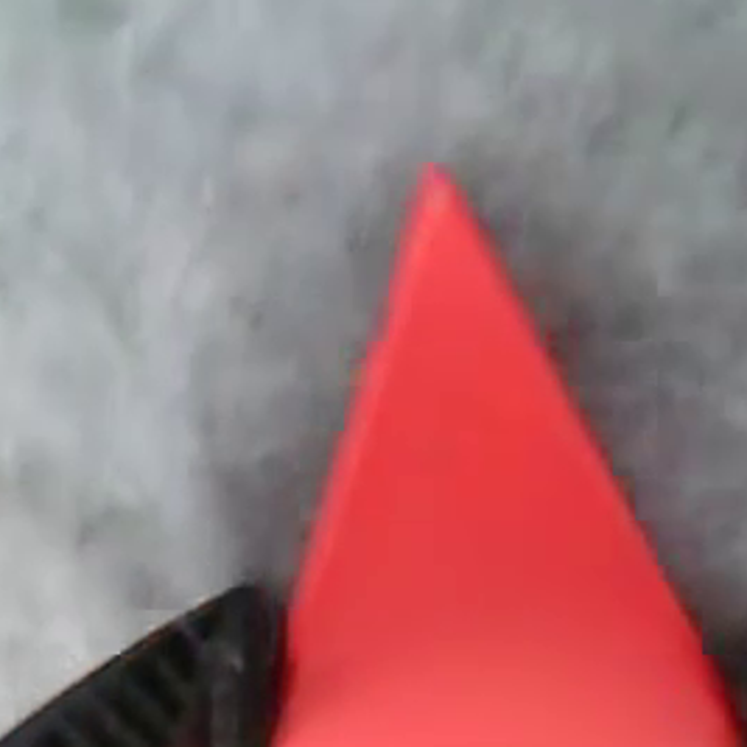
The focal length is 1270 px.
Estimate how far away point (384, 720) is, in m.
0.12
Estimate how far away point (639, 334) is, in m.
0.11
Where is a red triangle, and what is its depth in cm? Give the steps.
Location: (507, 723)
Edges: (295, 599), (734, 733)
Size in the image = √((734 − 295)² + (733 − 599)²) = 459 px
Actual size ≈ 4.3 cm
Distance = focal length × actual size ÷ size in the image = 1270 × 4.3 ÷ 459 = 11.9 cm
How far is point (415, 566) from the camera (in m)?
0.11
